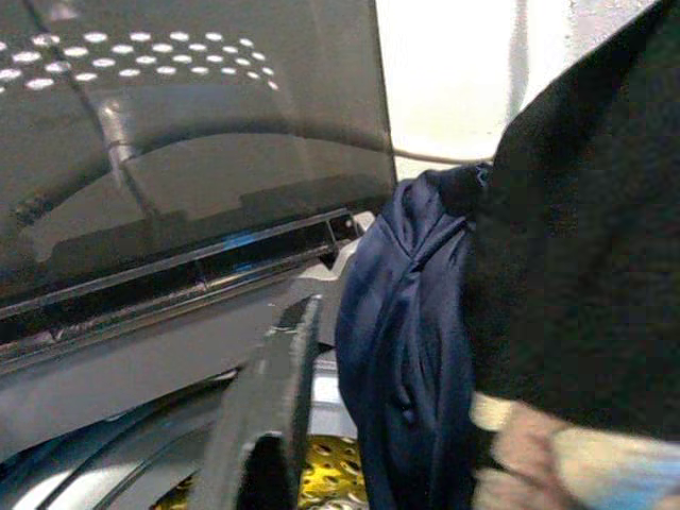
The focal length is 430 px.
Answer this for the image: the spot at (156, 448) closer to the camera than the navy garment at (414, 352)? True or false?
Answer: False.
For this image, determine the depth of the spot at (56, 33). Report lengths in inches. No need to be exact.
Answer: 9 inches.
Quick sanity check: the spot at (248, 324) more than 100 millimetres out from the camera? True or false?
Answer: True.
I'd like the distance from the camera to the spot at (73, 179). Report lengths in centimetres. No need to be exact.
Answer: 26 centimetres.
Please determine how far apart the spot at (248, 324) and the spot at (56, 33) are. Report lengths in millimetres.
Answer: 213 millimetres.
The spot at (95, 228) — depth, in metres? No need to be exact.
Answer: 0.28 metres.
